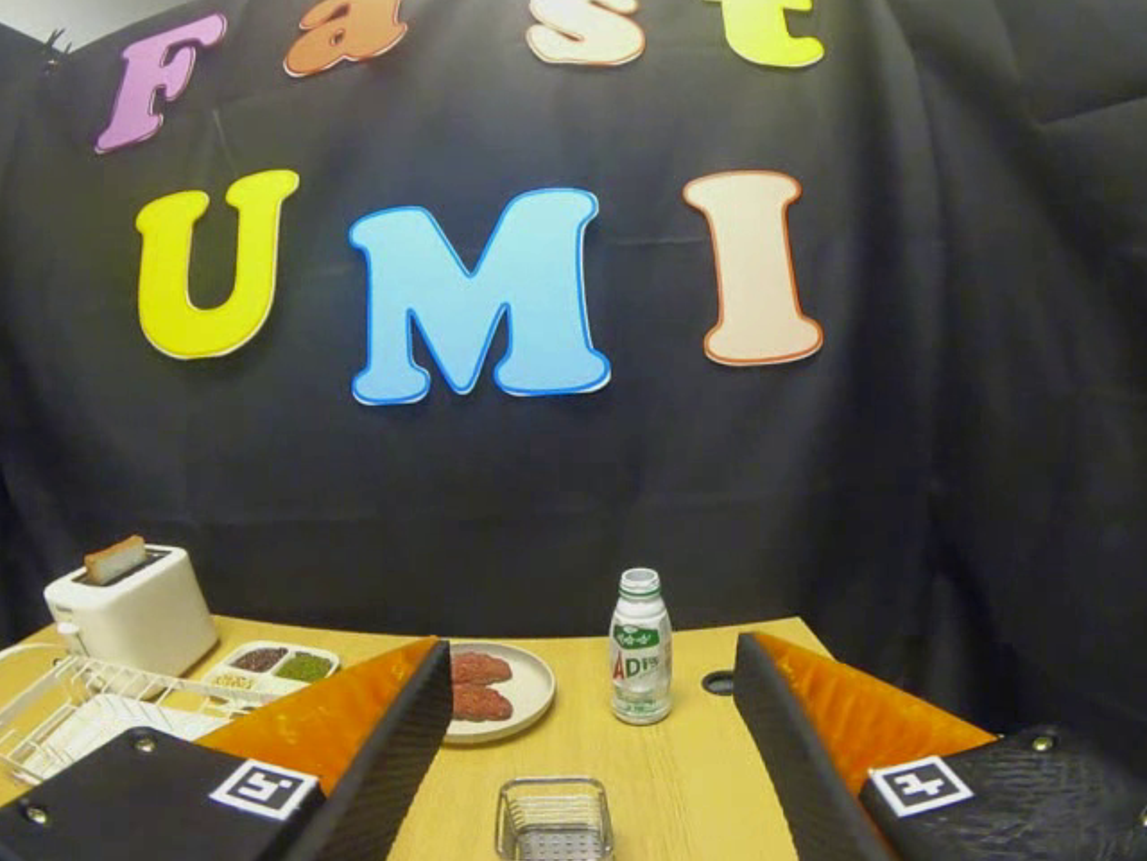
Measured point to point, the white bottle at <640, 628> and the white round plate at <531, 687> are 19 centimeters apart.
